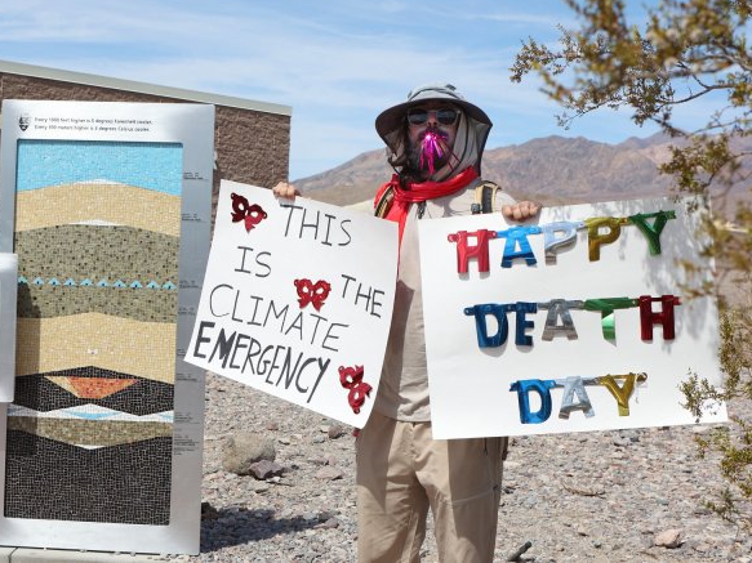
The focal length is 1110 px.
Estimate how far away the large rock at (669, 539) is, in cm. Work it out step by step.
Edge pixels: (653, 538), (683, 538)
Actual span ~ 16.4 cm
Span in pixels = 683 - 653 = 30 px
Depth = focal length * actual span / span in pixels = 1110 * 16.4 / 30 = 606.8 cm
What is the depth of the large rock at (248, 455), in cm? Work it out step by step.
Edge pixels: (222, 454), (275, 454)
Actual span ~ 37.6 cm
Span in pixels = 275 - 222 = 53 px
Depth = focal length * actual span / span in pixels = 1110 * 37.6 / 53 = 787.5 cm
